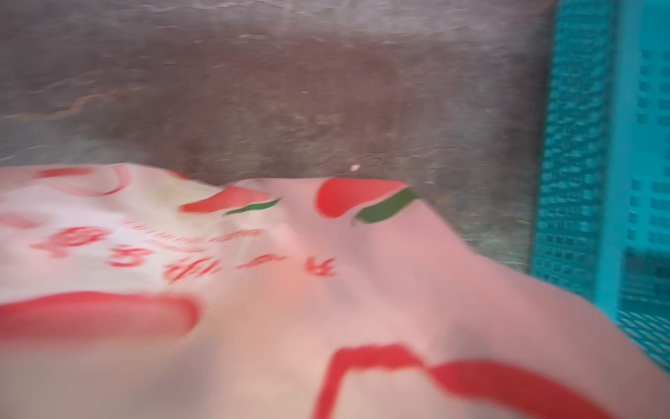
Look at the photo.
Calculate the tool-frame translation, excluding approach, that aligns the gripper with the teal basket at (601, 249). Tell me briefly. Go 164 millimetres to the right and 1 millimetre up.
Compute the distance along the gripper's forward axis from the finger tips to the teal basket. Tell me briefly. Looks like 50 millimetres.
